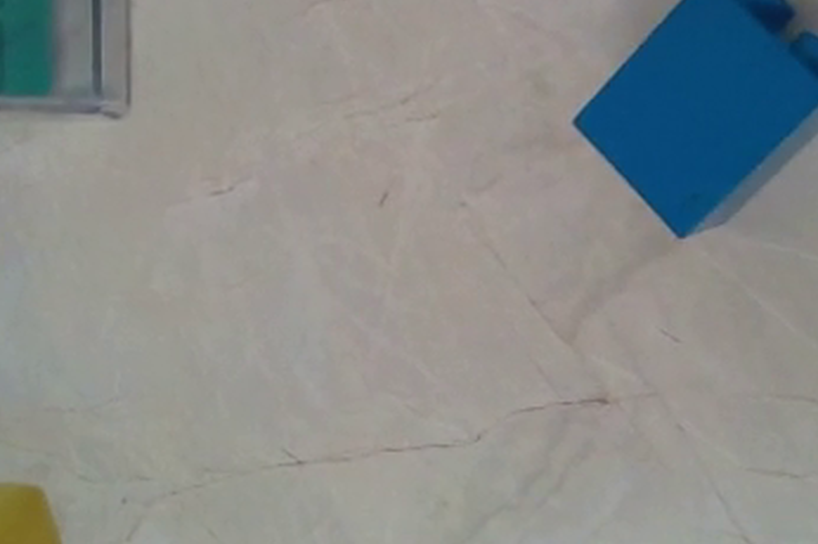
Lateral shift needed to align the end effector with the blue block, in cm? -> 3.6 right
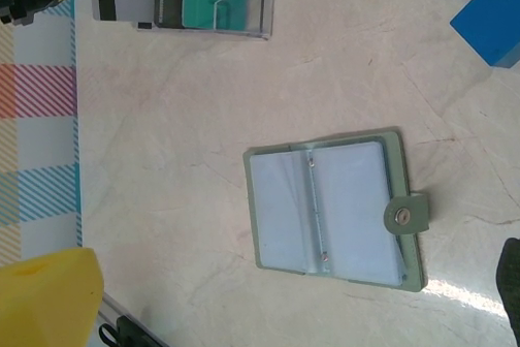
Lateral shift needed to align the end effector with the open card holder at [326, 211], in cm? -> 2.0 right
